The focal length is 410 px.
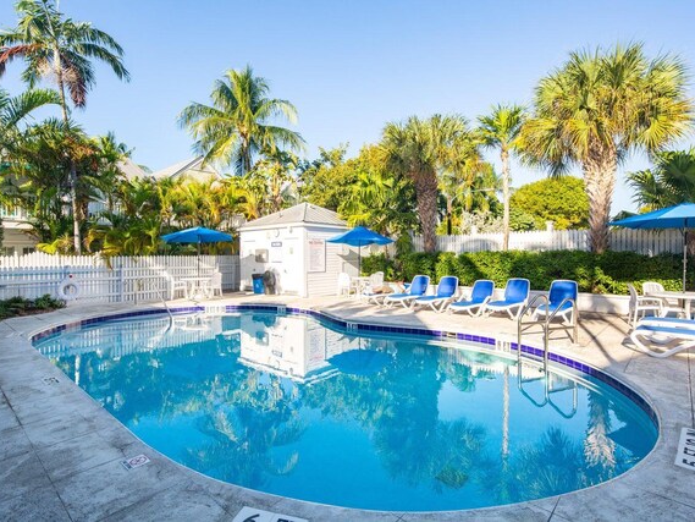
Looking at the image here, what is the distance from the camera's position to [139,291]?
14.5m

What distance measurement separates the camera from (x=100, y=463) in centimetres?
323

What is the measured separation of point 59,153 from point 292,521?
51.9 feet

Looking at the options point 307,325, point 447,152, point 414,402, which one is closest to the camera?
point 414,402

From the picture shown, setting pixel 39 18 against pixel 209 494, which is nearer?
pixel 209 494

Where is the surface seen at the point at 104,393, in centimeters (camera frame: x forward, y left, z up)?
(604, 362, -196)

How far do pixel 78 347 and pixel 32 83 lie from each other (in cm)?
1318

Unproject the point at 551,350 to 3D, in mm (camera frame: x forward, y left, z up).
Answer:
(7160, -3560, -1555)

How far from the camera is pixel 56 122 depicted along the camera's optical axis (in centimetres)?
1461

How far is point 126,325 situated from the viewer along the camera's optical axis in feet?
36.9

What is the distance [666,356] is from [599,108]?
708 cm

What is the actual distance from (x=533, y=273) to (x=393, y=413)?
8914 millimetres

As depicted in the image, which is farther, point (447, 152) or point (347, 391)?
point (447, 152)

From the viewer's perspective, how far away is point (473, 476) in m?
3.74

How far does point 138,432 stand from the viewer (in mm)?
4651

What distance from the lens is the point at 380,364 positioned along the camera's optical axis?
7511 millimetres

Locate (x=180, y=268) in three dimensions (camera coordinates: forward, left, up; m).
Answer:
(15.78, 6.51, -0.28)

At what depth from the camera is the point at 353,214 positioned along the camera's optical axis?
56.1ft

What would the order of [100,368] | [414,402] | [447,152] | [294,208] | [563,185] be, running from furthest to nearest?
1. [563,185]
2. [294,208]
3. [447,152]
4. [100,368]
5. [414,402]

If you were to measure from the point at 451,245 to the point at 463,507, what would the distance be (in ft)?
43.6

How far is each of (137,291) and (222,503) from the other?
530 inches

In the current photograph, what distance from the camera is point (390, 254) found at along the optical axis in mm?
17036

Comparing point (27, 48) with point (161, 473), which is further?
point (27, 48)
